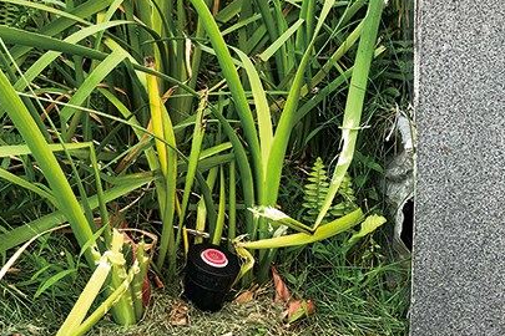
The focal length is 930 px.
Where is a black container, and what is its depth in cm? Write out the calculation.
Pixel: (210, 275)
Edges: (203, 311), (215, 247)
Span in pixels = sqrt((215 - 203)^2 + (311 - 247)^2) = 65 px
True span ≈ 8.5 cm
Distance from the camera = focal length * true span / span in pixels = 930 * 8.5 / 65 = 121.6 cm
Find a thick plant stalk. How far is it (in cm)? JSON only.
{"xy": [360, 74], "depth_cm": 116.6}
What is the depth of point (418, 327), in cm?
118.9
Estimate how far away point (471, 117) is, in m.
1.137
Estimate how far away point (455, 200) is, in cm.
115.7
